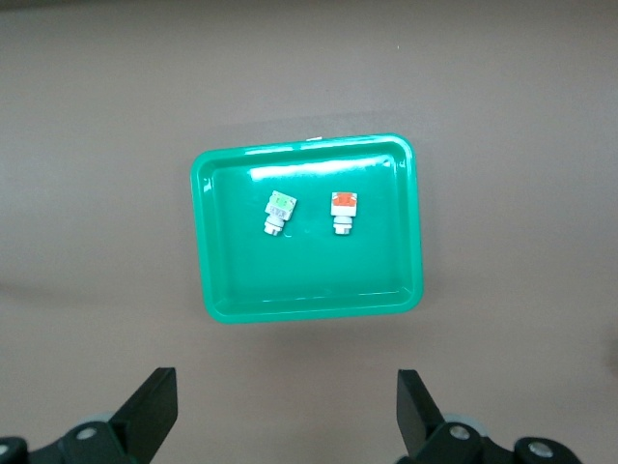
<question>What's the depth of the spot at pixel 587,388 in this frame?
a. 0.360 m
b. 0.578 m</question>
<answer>b. 0.578 m</answer>
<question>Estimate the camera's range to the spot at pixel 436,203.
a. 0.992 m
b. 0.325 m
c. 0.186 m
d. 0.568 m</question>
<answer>d. 0.568 m</answer>
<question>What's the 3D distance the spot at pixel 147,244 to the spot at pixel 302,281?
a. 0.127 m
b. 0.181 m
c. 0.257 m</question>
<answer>c. 0.257 m</answer>
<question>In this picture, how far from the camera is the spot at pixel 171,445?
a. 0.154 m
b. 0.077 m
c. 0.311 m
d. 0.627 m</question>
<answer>d. 0.627 m</answer>
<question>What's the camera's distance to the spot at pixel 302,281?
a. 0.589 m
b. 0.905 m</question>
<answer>a. 0.589 m</answer>
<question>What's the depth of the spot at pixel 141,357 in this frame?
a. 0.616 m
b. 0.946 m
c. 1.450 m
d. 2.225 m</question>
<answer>a. 0.616 m</answer>
